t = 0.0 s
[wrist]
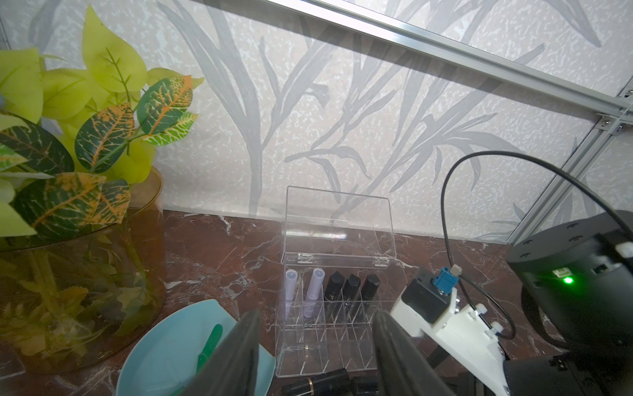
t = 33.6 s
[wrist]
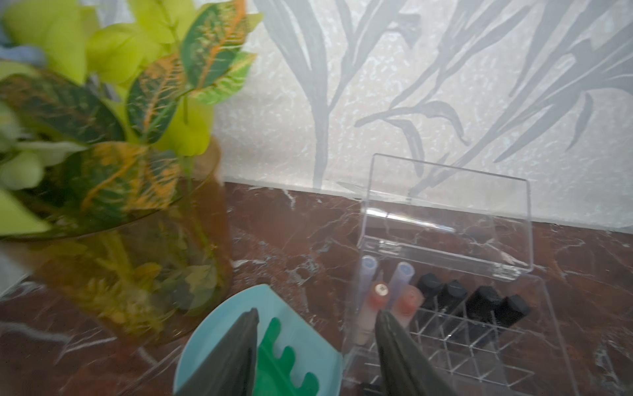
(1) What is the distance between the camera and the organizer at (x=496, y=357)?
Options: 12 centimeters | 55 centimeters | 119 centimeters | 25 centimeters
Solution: 25 centimeters
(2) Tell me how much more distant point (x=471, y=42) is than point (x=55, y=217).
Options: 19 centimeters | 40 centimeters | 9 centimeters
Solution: 19 centimeters
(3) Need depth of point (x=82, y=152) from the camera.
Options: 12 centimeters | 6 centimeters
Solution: 12 centimeters
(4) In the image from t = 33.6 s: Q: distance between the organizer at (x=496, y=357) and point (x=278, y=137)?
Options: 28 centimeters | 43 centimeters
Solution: 43 centimeters
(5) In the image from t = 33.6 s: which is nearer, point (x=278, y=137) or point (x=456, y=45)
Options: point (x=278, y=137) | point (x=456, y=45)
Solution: point (x=456, y=45)
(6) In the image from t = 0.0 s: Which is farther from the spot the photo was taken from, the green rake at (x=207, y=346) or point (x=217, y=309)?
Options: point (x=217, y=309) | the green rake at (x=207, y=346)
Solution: point (x=217, y=309)
